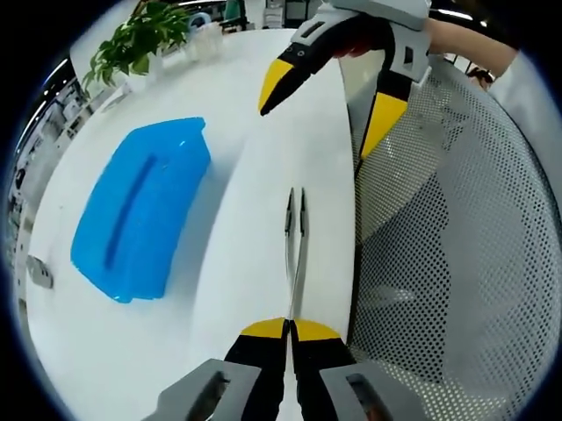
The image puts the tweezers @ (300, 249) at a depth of 15.1 cm.
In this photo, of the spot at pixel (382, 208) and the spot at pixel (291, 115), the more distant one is the spot at pixel (291, 115).
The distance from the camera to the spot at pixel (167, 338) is 11.5 cm.
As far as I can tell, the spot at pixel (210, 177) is 17.6 cm from the camera.
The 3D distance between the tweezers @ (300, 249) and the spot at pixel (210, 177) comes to 11.9 cm.
